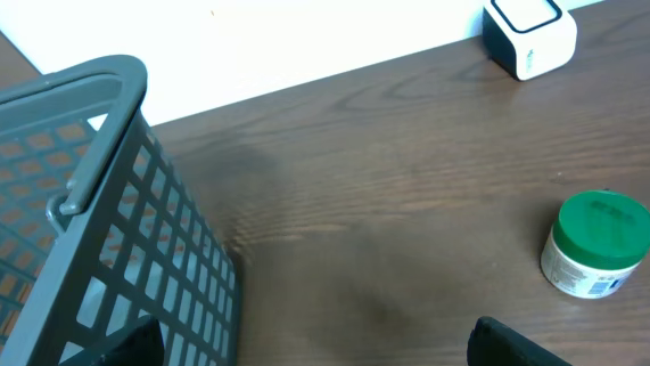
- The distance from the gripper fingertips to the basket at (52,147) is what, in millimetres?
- The gap is 364 millimetres.
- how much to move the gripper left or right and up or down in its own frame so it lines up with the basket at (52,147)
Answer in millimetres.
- To line the gripper up with the basket at (52,147) in its own frame, it should move 247 millimetres to the left and 32 millimetres down.
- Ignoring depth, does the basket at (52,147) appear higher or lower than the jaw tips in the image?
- The basket at (52,147) is higher in the image.
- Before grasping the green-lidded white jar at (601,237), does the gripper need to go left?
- No.
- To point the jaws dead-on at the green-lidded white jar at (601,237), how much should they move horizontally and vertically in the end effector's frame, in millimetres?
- It's 233 millimetres to the right and 80 millimetres down.
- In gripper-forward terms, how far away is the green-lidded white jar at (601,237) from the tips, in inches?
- 7.2 inches more.
